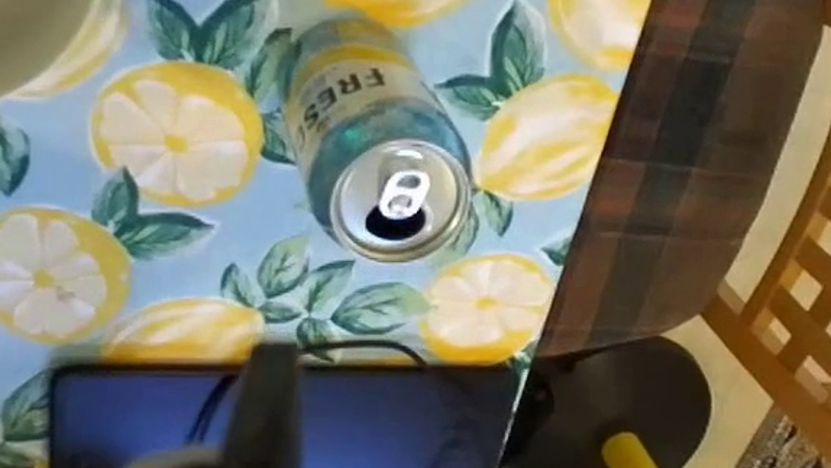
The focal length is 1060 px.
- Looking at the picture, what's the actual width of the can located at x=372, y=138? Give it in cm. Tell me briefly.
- The true width of the can located at x=372, y=138 is 6.0 centimeters.
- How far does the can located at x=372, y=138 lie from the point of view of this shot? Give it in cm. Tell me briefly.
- In camera coordinates, the can located at x=372, y=138 has a depth of 38.8 centimeters.
